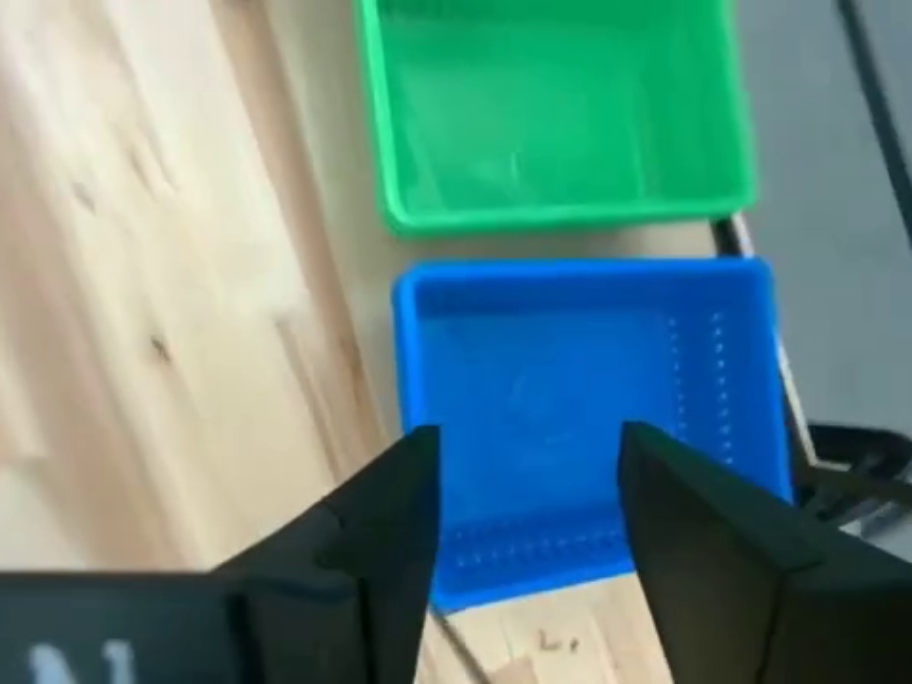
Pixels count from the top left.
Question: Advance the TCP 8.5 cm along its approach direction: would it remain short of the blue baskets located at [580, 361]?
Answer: Yes

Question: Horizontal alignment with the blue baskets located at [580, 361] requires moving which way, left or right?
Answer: Right

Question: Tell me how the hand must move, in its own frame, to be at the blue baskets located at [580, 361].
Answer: Right by 4.3 cm; down by 5.6 cm; forward by 18.0 cm

